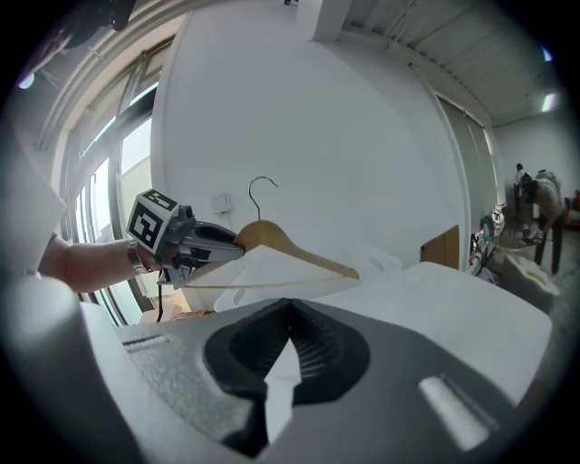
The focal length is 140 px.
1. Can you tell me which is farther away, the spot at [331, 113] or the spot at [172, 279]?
I think the spot at [331, 113].
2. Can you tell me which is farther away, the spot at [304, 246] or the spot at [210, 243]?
I think the spot at [304, 246].
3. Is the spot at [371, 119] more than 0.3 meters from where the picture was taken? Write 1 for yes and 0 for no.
1
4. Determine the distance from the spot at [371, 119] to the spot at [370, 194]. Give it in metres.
~0.481 meters
